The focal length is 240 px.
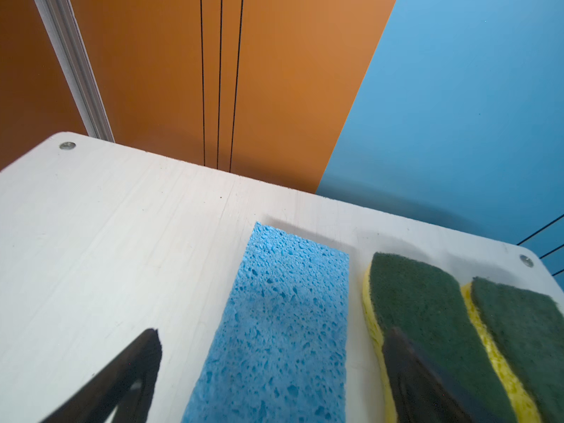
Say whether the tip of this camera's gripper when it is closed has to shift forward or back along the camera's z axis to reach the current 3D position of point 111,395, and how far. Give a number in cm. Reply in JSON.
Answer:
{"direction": "back", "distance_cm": 3.2}

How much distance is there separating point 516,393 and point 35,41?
83.3 cm

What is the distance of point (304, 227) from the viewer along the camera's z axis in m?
0.214

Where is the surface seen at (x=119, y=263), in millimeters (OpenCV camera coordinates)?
(-110, 32, 158)

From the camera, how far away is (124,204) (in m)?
0.188

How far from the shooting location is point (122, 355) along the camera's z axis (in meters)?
0.074

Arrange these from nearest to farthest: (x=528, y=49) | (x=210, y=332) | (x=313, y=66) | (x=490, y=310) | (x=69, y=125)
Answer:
(x=210, y=332) → (x=490, y=310) → (x=528, y=49) → (x=313, y=66) → (x=69, y=125)

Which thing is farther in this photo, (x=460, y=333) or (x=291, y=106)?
(x=291, y=106)

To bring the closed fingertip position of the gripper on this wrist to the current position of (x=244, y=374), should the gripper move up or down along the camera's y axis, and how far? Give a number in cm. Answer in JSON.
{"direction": "down", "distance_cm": 3.0}

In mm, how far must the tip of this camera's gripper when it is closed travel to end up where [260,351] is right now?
43

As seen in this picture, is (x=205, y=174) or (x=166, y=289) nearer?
(x=166, y=289)

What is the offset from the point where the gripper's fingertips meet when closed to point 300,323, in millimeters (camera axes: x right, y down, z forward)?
(15, 15, 49)

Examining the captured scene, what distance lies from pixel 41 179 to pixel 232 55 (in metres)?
0.323

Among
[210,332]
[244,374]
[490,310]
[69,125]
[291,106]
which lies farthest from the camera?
[69,125]

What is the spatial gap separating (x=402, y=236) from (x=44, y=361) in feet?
0.881

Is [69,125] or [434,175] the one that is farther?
[69,125]

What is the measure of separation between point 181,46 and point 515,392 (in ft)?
1.858

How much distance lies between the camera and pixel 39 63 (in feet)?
1.574

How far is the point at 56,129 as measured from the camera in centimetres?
56.4

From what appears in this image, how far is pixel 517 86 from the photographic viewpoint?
27.7cm

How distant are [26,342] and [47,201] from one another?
0.321 ft

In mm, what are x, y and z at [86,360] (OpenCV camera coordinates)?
(-103, 73, 124)

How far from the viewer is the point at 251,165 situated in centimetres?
52.3

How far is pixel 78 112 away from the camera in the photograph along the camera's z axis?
59.3 centimetres

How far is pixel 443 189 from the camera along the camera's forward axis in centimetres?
38.0

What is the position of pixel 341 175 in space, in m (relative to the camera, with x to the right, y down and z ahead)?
(0.109, -0.063, 0.440)

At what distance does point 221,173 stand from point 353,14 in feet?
0.841
